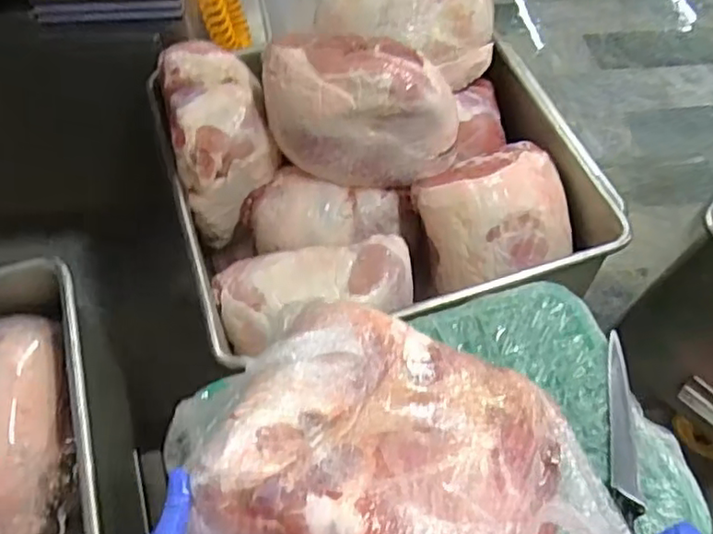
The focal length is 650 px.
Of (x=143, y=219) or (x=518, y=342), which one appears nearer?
(x=518, y=342)

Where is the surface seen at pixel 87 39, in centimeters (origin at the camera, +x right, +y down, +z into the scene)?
(-56.1, -47.4, 134.5)

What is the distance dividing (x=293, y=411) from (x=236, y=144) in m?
0.558

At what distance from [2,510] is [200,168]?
53.7 cm

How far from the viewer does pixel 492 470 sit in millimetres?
563

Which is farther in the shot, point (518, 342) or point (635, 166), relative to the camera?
point (635, 166)

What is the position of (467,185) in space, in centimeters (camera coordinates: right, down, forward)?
(17.3, -12.7, 100.6)

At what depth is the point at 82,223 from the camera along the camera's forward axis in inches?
61.76

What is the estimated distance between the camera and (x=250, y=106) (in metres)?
1.048

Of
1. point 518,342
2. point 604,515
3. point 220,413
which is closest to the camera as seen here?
point 604,515

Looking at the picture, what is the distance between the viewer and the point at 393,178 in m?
1.068

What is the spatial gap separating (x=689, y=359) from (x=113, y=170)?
128.9cm

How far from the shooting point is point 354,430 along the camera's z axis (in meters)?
0.572

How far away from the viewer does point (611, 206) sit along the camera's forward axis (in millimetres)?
1002

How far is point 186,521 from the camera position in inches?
21.95

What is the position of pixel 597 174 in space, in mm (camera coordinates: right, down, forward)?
(399, -153, 1070)

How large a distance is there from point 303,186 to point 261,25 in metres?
0.558

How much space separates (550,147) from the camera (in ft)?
3.643

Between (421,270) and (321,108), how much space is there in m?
0.346

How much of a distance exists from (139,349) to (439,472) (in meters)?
1.167

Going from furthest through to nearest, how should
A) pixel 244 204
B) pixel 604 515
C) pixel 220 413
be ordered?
pixel 244 204 > pixel 220 413 > pixel 604 515

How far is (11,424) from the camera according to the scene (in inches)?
34.03

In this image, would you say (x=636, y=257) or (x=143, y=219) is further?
(x=636, y=257)
